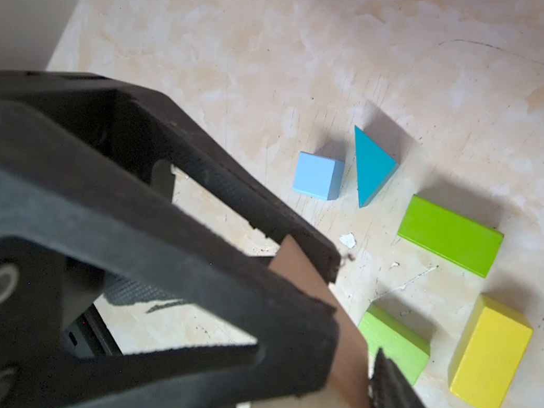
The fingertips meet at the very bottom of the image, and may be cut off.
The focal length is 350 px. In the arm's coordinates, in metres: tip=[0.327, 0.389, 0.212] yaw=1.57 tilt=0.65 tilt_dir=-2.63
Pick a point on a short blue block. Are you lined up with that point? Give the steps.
Short blue block: pixel (319, 172)
Going straight down, the gripper lands at: (305, 383)
Offset right in the image ≈ -0.048 m (measured in the arm's xy plane; from this camera angle, the point appears right of the landing spot)
Offset up in the image ≈ 0.074 m
Image right, in the arm's axes = (cos(yaw), sin(yaw)) = (cos(1.57), sin(1.57)) = (0.001, 1.000)
Image up, in the arm's axes = (-sin(yaw), cos(yaw)) = (-1.000, 0.001)
Move = offset right × image right + offset up × image up = -0.048 × (0.001, 1.000) + 0.074 × (-1.000, 0.001) = (-0.074, -0.048) m
Goal = tip + move = (0.327, 0.389) + (-0.074, -0.048) = (0.253, 0.341) m
Length of the move = √((-0.074)² + (-0.048)²) = 0.088 m
Lined up (within 0.02 m)? 0.088 ≥ 0.02, so no
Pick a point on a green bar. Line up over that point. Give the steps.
Green bar: pixel (434, 228)
Going straight down, the gripper lands at: (305, 383)
Offset right in the image ≈ 0.033 m
Offset up in the image ≈ 0.036 m
Image right, in the arm's axes = (cos(yaw), sin(yaw)) = (cos(1.57), sin(1.57)) = (0.001, 1.000)
Image up, in the arm's axes = (-sin(yaw), cos(yaw)) = (-1.000, 0.001)
Move = offset right × image right + offset up × image up = 0.033 × (0.001, 1.000) + 0.036 × (-1.000, 0.001) = (-0.036, 0.033) m
Goal = tip + move = (0.327, 0.389) + (-0.036, 0.033) = (0.291, 0.422) m
Length of the move = √((-0.036)² + 0.033²) = 0.049 m
Lined up before moving (within 0.02 m)? 0.049 ≥ 0.02, so no
